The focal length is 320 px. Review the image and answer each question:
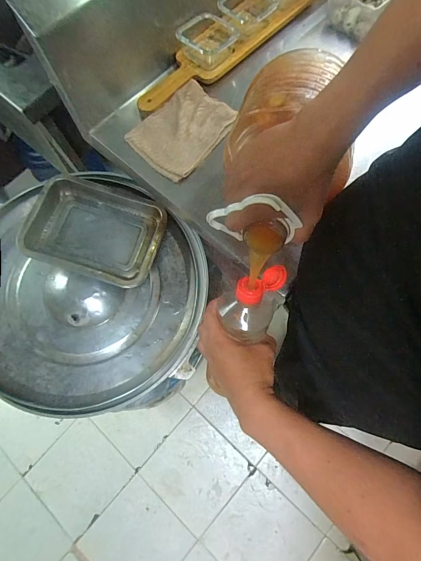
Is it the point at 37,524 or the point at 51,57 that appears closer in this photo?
the point at 51,57

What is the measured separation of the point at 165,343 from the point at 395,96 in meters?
0.504

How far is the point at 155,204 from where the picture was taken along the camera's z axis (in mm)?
631

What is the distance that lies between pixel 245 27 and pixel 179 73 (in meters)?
0.143

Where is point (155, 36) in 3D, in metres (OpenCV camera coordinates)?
(-0.100, -0.447, 0.580)

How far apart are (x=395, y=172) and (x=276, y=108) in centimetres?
15.1

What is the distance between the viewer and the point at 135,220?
0.657 meters

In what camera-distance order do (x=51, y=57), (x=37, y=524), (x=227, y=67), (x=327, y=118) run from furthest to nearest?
(x=37, y=524) > (x=227, y=67) > (x=51, y=57) > (x=327, y=118)

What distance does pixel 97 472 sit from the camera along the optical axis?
1.085m

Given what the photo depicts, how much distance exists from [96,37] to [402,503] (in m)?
0.692

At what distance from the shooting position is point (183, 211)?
52.2 centimetres

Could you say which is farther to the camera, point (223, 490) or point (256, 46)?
point (223, 490)

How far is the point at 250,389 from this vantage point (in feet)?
1.181

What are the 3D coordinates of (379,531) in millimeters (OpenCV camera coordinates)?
(132, 196, 247)

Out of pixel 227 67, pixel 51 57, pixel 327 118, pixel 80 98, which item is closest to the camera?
pixel 327 118

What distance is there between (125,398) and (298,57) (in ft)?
1.861

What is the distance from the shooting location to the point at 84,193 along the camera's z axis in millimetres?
659

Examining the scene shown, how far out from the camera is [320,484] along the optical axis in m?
0.292

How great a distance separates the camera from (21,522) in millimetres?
1061

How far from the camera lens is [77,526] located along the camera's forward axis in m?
1.046

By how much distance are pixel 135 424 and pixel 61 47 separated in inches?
42.52

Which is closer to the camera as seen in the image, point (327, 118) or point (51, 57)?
point (327, 118)

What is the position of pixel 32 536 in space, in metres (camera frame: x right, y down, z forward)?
(-0.590, 0.851, 1.048)
